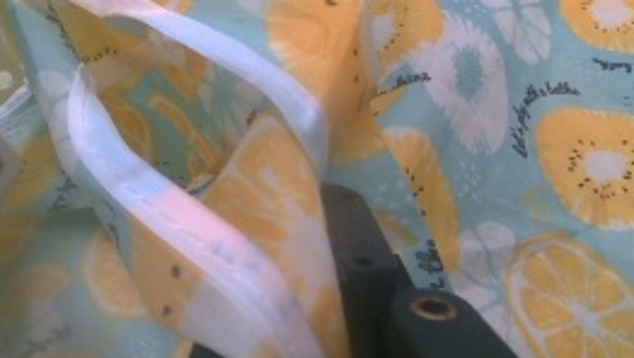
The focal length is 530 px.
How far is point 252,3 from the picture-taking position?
0.357 feet

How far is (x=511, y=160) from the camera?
19.6cm

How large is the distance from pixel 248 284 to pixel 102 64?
63 millimetres

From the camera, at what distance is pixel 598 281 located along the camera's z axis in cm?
17.8

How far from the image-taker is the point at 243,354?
65 millimetres

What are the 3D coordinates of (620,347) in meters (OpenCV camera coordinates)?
(0.090, 0.050, 0.165)

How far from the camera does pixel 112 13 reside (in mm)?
95

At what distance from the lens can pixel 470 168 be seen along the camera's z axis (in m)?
0.189

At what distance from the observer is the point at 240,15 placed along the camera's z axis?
0.106 m

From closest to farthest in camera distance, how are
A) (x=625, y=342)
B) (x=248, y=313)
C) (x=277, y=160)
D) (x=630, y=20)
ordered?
(x=248, y=313) < (x=277, y=160) < (x=625, y=342) < (x=630, y=20)

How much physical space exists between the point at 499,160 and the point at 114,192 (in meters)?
0.152

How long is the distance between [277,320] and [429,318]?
0.066 feet

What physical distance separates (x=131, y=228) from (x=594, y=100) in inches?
7.48

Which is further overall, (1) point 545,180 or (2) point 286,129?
(1) point 545,180

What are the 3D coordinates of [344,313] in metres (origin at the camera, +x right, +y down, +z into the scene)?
(0.004, 0.020, 0.079)

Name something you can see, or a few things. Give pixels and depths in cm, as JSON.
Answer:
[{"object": "bag", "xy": [596, 88], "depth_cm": 21.1}]

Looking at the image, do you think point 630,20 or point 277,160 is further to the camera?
point 630,20

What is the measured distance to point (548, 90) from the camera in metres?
0.211
